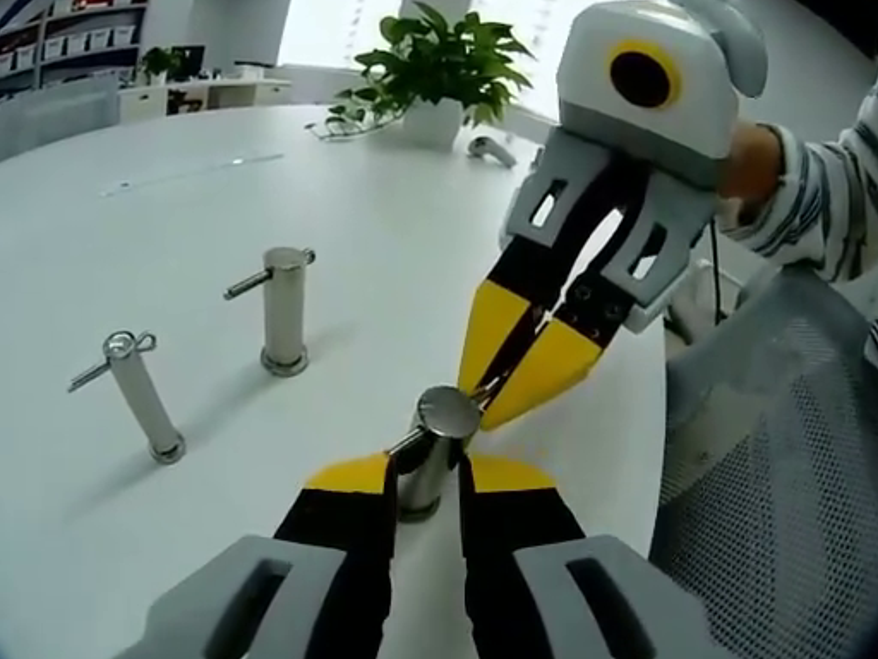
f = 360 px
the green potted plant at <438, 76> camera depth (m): 0.680
